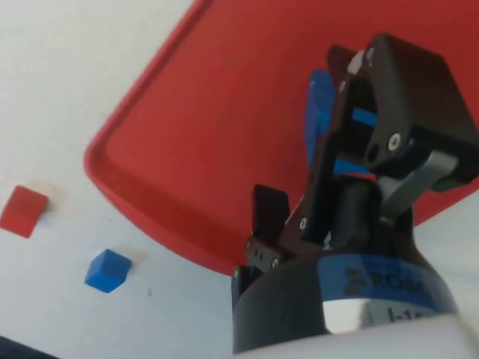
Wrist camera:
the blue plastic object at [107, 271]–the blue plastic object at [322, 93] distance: 28 centimeters
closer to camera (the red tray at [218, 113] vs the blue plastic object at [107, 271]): the red tray
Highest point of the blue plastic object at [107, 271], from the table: 3 centimeters
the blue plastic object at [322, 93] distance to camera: 29 centimeters
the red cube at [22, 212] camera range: 39 centimeters
